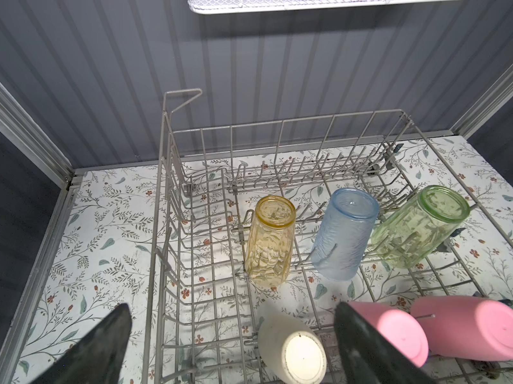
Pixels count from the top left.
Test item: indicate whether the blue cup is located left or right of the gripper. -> Right.
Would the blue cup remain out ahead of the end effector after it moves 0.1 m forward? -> Yes.
